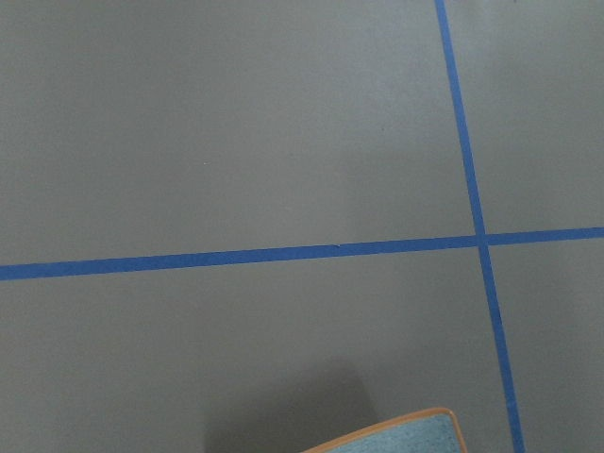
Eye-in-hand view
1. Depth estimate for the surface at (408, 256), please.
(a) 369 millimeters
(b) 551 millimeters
a
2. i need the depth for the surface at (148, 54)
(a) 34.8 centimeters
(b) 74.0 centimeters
a
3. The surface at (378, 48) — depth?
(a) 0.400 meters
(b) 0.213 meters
a
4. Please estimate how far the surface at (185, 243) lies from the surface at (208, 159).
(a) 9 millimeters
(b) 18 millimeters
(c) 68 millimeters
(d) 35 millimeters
c
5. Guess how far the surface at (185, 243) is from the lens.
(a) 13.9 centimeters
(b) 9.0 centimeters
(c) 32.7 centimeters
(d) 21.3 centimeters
c
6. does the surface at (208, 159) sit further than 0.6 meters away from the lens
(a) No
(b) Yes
a
